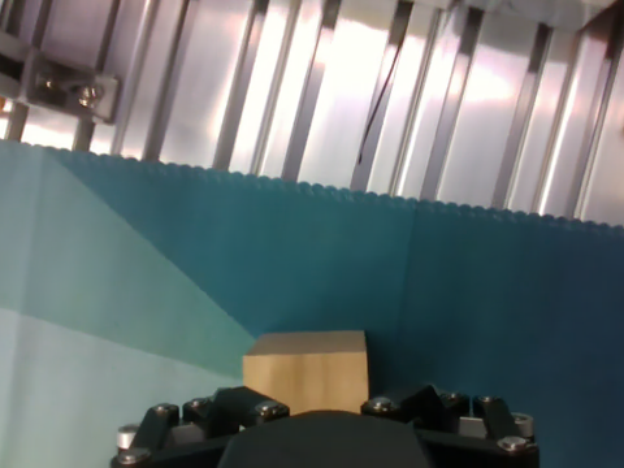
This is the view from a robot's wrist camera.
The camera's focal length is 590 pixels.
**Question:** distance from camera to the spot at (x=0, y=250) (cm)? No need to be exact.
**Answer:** It's about 34 cm away.

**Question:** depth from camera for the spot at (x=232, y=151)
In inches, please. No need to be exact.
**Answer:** The camera is 13 in from the spot at (x=232, y=151).

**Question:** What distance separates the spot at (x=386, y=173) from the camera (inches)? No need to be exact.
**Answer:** Maybe 13 in.

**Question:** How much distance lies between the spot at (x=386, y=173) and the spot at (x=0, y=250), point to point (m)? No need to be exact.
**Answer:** 0.22 m

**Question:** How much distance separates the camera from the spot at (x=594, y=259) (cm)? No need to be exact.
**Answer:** Estimated at 32 cm.

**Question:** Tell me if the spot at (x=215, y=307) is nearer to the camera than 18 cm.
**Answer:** no

